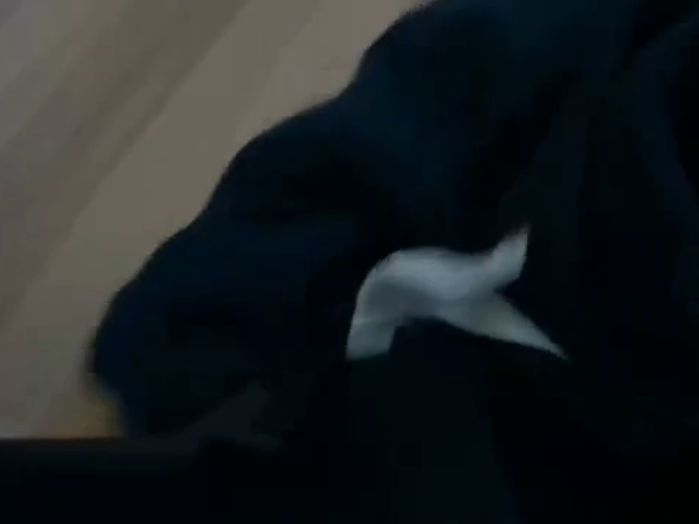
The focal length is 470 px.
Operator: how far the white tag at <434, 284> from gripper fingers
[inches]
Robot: 0.7 inches, roughly.
